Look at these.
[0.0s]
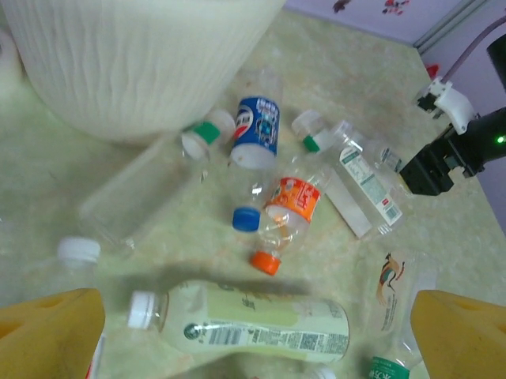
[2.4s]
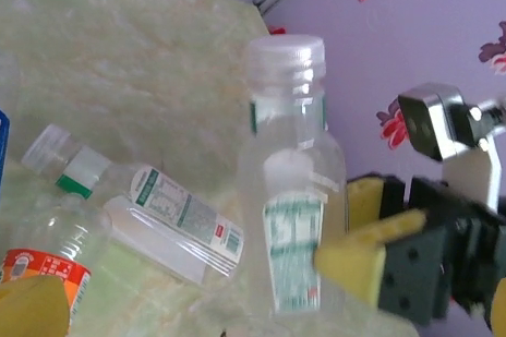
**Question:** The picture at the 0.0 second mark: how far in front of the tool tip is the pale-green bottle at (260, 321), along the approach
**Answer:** 121 millimetres

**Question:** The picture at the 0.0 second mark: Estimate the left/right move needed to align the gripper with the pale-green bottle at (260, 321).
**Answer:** 4 millimetres to the right

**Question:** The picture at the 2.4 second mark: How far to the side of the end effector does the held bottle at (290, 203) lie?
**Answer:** 5 millimetres to the right

